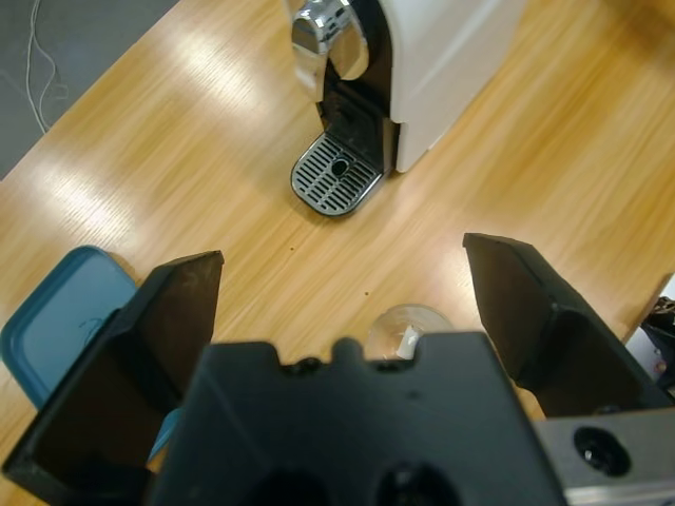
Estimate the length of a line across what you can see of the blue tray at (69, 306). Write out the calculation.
Physical size ≈ 17.7 cm
Opposite edges: (14, 376), (111, 258)
Size in pixels = √((111 - 14)² + (376 - 258)²) = 153 px
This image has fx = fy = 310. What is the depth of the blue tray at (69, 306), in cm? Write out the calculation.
Distance = focal length · physical size / size in pixels = 310 · 17.7 / 153 = 35.9 cm
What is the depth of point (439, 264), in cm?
33.4
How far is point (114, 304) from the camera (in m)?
0.359
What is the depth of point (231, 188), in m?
0.374
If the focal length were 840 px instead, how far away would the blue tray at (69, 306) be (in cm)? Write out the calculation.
Distance = focal length · physical size / size in pixels = 840 · 17.7 / 153 = 97.2 cm
